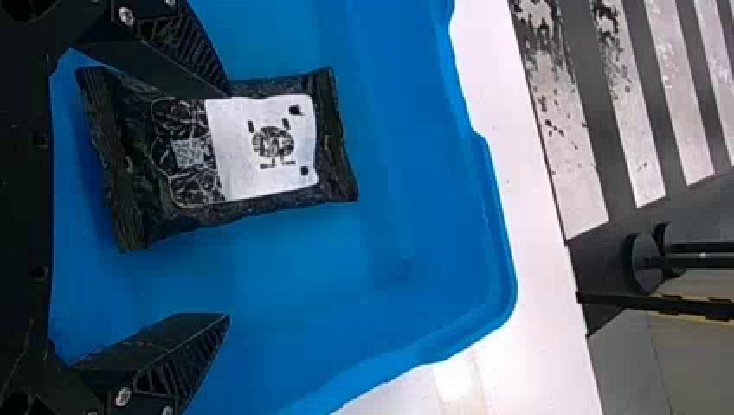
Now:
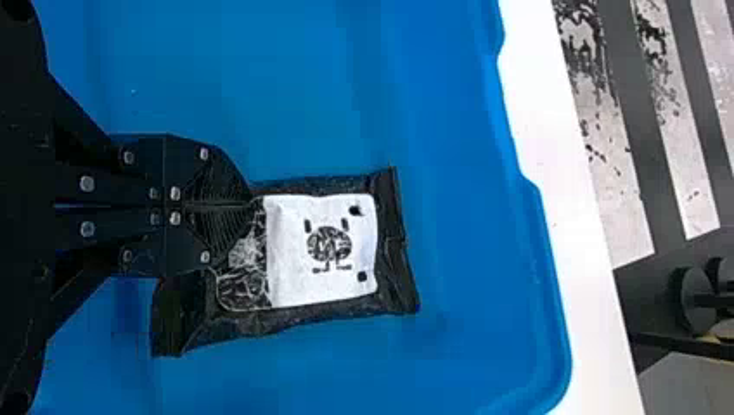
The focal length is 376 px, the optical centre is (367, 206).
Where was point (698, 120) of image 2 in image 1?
[646, 94]
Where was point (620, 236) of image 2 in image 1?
[578, 208]
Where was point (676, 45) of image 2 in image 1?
[626, 24]
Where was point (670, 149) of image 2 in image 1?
[622, 122]
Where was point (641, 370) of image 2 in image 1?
[597, 328]
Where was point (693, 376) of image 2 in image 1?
[641, 330]
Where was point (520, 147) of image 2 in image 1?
[474, 112]
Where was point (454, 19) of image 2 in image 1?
out of view
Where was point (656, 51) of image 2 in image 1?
[609, 29]
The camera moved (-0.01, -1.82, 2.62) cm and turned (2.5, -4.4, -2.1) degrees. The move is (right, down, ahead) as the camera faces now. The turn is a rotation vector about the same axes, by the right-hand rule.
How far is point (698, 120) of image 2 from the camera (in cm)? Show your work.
In image 1: (646, 94)
Lens distortion: small
Corrected for the turn = (646, 94) rotated by (-2.5, 4.4, 2.1) degrees = (694, 116)
Disparity in x = 694 - 698 = -4 px, too small to triangulate
Estimated depth ≈ 216.0 cm
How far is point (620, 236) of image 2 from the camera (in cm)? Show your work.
In image 1: (578, 208)
Lens distortion: small
Corrected for the turn = (578, 208) rotated by (-2.5, 4.4, 2.1) degrees = (618, 234)
Disparity in x = 618 - 620 = -2 px, too small to triangulate
Estimated depth ≈ 165.3 cm
